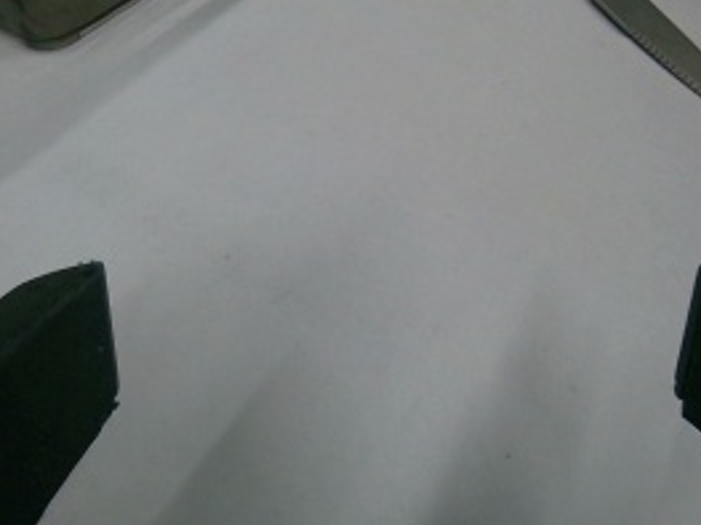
From the camera's viewpoint, the closer of the point at (635, 329) and the point at (662, 166) is the point at (635, 329).
The distance between the lens and the point at (62, 433) is 0.07 metres.
The range from the camera to the point at (587, 507) is 0.12 metres.
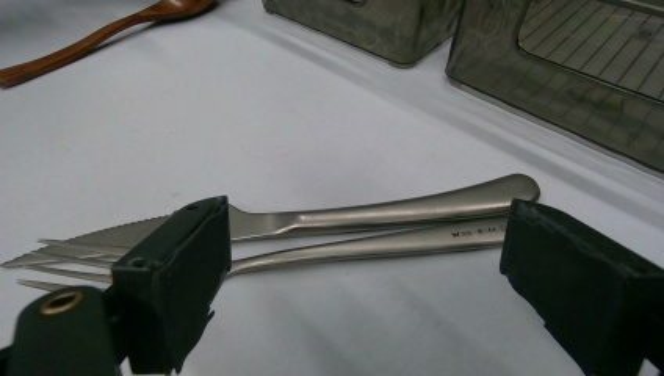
From the camera's viewpoint, the closer of the point at (572, 268) and the point at (328, 101) is the point at (572, 268).
The distance between the lens and the point at (301, 342) is 0.12 metres.
The range from the camera to the point at (591, 68) is 0.20 metres.
